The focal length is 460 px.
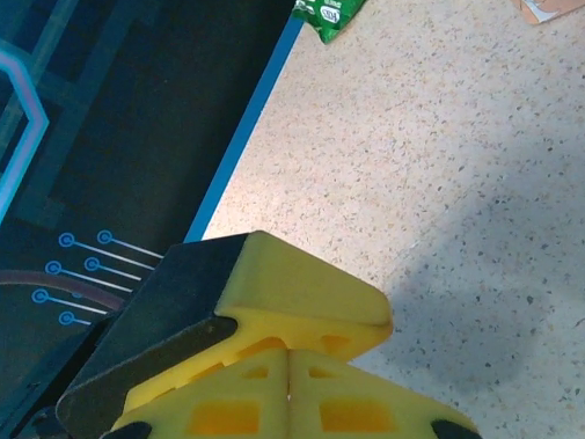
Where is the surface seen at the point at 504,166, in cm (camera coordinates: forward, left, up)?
(27.3, -12.7, 3.2)

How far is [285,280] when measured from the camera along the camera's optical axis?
3.93 inches

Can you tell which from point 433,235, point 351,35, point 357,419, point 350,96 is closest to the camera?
point 357,419

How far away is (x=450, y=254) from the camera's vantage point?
279mm

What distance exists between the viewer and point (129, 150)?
0.550 metres

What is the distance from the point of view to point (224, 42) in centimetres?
58.1

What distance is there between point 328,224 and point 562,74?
0.193 metres

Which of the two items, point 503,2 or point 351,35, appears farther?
point 351,35

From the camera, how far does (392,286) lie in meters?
0.304

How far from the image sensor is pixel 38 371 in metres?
0.121

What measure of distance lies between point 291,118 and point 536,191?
0.948 feet

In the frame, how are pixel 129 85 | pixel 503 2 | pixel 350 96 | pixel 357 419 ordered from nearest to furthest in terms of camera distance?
pixel 357 419 → pixel 503 2 → pixel 350 96 → pixel 129 85

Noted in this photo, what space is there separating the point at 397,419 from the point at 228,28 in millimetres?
593

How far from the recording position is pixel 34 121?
0.488 m

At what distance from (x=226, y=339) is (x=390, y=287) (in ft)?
0.752

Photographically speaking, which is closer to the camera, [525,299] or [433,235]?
[525,299]

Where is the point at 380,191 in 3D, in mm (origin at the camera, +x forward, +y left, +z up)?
(344, -66, 21)

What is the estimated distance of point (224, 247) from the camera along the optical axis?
0.379 feet

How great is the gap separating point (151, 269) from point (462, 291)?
0.442 meters

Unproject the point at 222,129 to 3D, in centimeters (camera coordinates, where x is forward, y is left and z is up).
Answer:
(61.1, 9.4, 12.3)

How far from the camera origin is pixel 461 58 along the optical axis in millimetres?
331

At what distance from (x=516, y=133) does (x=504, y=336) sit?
12.1cm

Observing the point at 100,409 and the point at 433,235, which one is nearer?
the point at 100,409
